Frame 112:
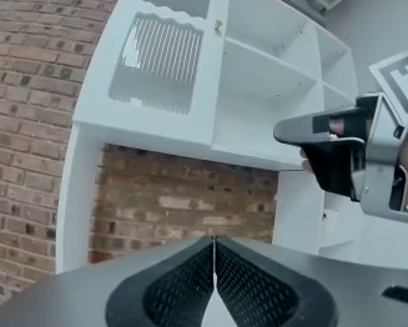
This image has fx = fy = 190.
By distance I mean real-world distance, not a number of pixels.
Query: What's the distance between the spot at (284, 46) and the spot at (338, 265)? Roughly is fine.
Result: The vector from the spot at (284, 46) to the spot at (338, 265) has a length of 1011 millimetres.
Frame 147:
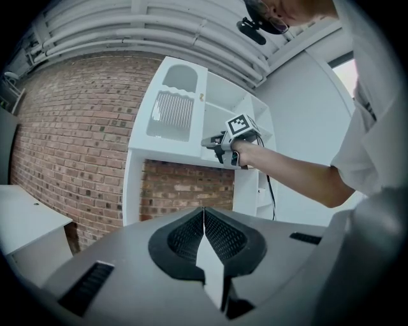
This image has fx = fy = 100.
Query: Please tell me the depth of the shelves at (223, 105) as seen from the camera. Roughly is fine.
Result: Relative to the camera, the shelves at (223, 105) sit at a depth of 849 millimetres.
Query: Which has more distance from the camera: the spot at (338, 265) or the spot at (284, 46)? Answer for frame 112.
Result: Looking at the spot at (284, 46) and the spot at (338, 265), the one further back is the spot at (284, 46).
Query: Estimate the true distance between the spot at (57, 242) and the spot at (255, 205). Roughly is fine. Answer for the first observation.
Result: The real-world distance between the spot at (57, 242) and the spot at (255, 205) is approximately 733 millimetres.
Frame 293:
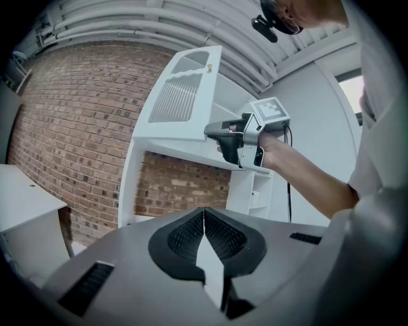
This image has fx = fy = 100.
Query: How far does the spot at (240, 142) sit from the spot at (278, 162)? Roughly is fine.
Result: The real-world distance between the spot at (278, 162) and the spot at (240, 142) is approximately 97 millimetres.
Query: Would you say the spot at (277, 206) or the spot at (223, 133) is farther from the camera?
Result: Between the spot at (277, 206) and the spot at (223, 133), the object deeper in the scene is the spot at (277, 206).
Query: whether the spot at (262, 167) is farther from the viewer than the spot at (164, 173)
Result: No.
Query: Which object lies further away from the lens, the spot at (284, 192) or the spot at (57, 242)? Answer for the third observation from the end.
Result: Comparing the spot at (57, 242) and the spot at (284, 192), the more distant object is the spot at (284, 192).
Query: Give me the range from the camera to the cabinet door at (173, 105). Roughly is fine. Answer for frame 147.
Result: Looking through the camera, the cabinet door at (173, 105) is about 406 millimetres away.
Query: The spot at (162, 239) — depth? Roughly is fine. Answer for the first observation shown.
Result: The camera's distance to the spot at (162, 239) comes out to 694 millimetres.
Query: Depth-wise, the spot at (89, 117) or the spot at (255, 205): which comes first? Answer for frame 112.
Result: Between the spot at (89, 117) and the spot at (255, 205), the lens is nearest to the spot at (89, 117).
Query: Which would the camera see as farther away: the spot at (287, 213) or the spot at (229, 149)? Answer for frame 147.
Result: Ranking the spot at (287, 213) and the spot at (229, 149) by depth, the farther comes out as the spot at (287, 213).
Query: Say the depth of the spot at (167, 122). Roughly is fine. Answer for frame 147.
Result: Relative to the camera, the spot at (167, 122) sits at a depth of 388 millimetres.
